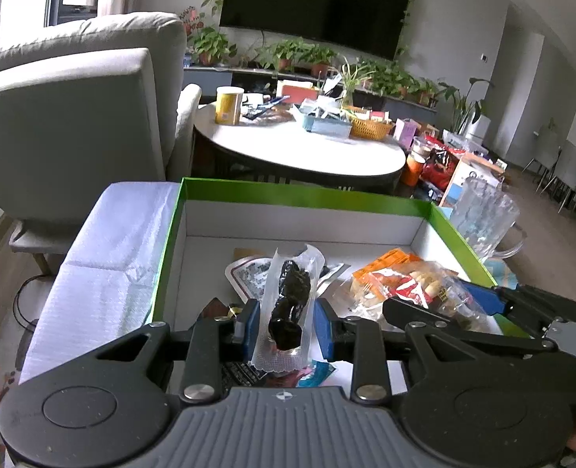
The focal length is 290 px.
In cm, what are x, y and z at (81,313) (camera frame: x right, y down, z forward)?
(-17.0, 6.5, 19.4)

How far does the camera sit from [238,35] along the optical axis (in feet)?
6.557

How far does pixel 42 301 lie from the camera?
0.669 m

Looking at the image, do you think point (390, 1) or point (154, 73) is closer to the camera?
point (154, 73)

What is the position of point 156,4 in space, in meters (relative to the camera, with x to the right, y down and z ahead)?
(-1.034, -1.836, 1.630)

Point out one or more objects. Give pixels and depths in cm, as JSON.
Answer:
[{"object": "green box", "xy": [300, 198], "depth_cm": 28.6}, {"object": "silver pouch", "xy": [245, 273], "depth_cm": 24.2}]

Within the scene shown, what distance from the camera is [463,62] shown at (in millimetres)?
2399

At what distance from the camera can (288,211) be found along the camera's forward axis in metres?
0.292

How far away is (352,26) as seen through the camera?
206.0 cm

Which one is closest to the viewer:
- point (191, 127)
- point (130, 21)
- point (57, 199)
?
point (130, 21)

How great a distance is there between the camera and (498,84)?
2777mm

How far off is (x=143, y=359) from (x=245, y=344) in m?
0.038

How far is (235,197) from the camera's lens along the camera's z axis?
273 millimetres

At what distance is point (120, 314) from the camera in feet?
0.674

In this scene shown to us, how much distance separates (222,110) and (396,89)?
6.938ft

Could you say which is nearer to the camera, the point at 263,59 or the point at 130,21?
the point at 130,21

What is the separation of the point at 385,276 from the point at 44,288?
100.2 centimetres

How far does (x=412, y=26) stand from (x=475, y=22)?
0.915 m
